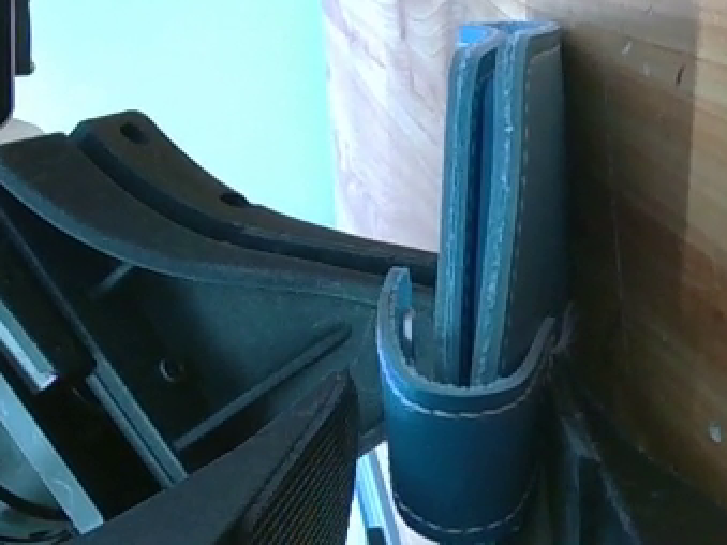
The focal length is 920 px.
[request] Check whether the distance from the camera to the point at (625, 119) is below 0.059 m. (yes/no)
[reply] No
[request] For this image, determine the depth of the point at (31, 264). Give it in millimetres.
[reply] 213 mm
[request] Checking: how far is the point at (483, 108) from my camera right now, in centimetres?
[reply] 12.1 cm
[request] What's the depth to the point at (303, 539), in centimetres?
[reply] 10.7 cm
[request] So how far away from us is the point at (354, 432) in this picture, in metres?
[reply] 0.145 m
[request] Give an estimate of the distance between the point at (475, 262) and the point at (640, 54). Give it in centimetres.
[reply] 3.8 cm
